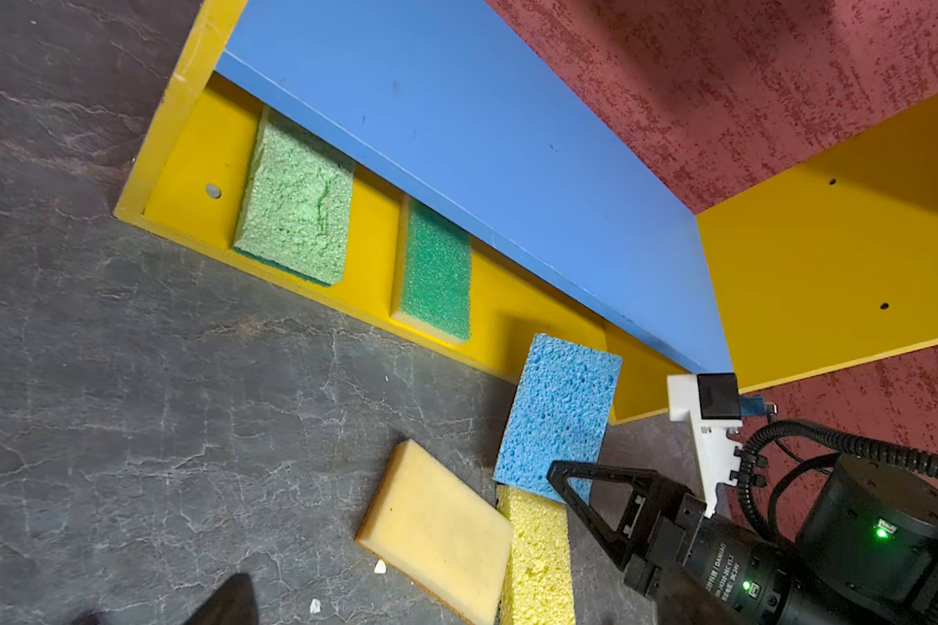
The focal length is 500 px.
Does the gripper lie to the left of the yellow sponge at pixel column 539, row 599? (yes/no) Yes
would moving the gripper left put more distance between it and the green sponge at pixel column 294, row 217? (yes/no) No
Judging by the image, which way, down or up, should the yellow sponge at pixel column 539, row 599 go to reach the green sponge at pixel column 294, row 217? Up
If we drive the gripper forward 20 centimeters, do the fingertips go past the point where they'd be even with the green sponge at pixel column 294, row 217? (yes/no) No
